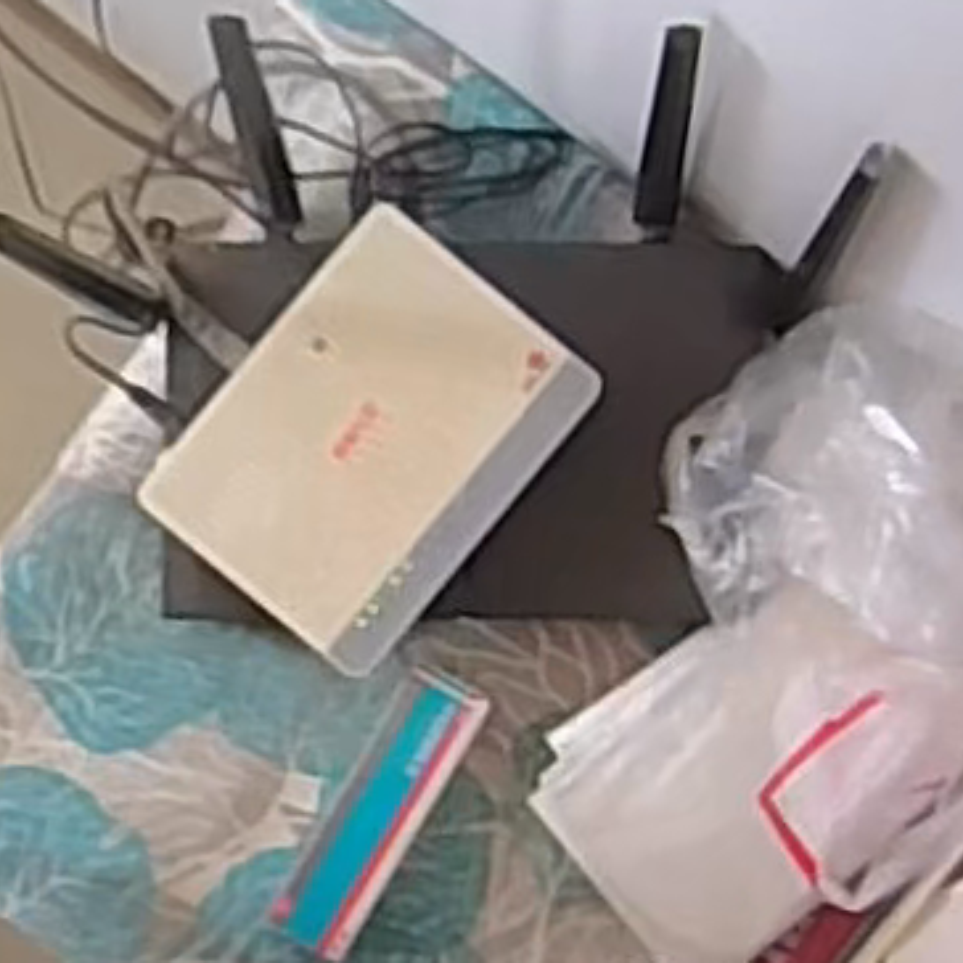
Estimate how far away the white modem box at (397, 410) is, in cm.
64.5
